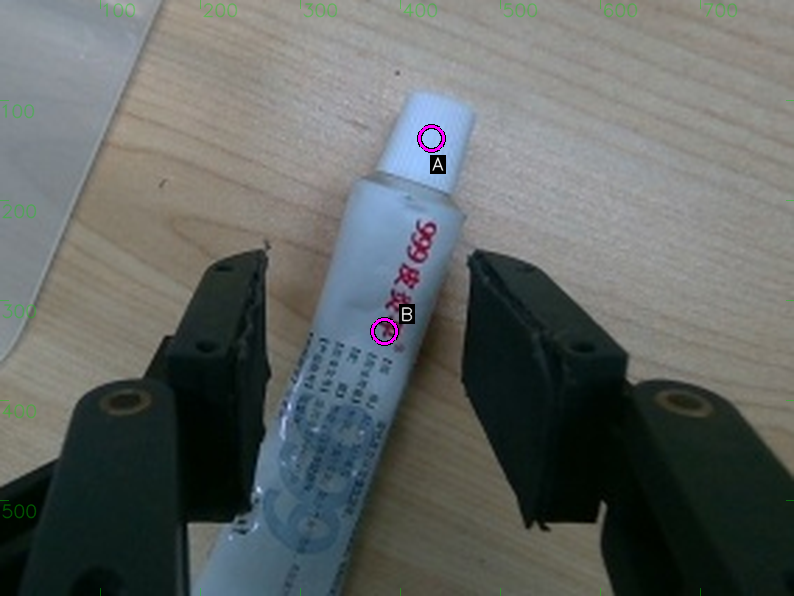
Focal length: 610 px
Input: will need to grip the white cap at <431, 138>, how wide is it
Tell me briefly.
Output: Edge to edge, the white cap at <431, 138> spans 13 mm.
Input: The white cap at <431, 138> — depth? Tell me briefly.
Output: The white cap at <431, 138> lies at roughly 113 mm from the camera.
